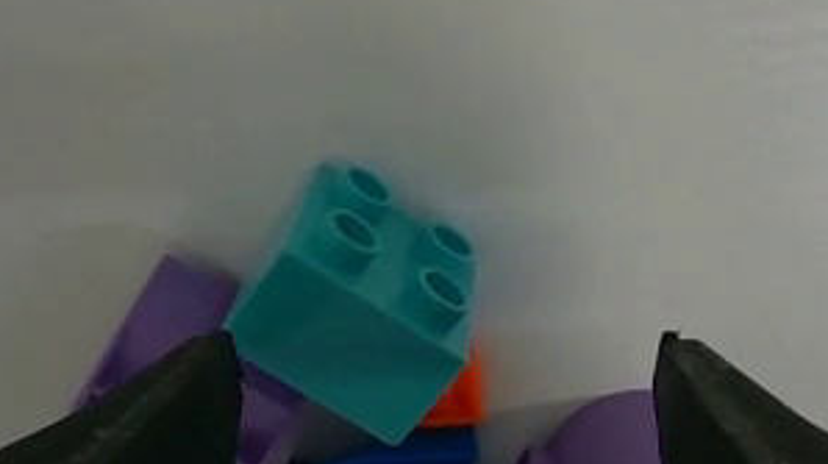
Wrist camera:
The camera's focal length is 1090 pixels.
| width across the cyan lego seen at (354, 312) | 1.2 in. |
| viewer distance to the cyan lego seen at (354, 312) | 6.1 in. |
